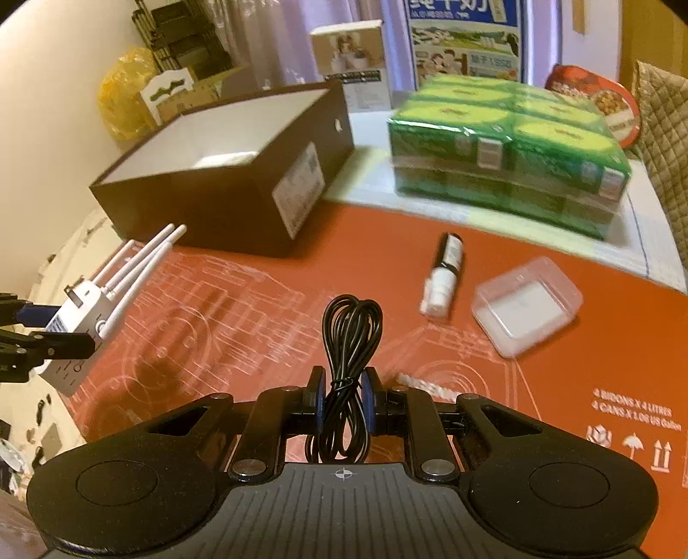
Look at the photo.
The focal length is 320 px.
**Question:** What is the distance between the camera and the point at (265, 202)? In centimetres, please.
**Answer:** About 29.0 cm

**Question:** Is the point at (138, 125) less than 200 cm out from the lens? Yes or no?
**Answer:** Yes

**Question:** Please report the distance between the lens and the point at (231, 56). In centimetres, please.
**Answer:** About 152.2 cm

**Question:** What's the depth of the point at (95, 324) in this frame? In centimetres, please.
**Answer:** About 18.2 cm

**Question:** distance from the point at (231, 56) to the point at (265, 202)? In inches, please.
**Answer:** About 78.6 in

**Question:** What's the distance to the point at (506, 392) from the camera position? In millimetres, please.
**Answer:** About 209 mm

